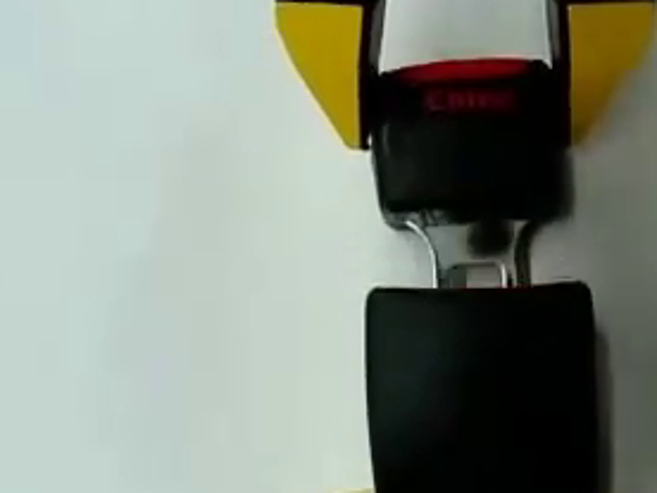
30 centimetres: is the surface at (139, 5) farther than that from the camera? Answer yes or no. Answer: no
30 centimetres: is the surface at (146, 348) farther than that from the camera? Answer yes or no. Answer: no
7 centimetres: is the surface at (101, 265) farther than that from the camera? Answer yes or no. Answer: yes
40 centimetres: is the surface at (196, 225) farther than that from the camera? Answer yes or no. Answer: no
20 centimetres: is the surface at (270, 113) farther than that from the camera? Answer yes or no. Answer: no
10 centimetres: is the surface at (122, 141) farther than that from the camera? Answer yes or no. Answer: yes
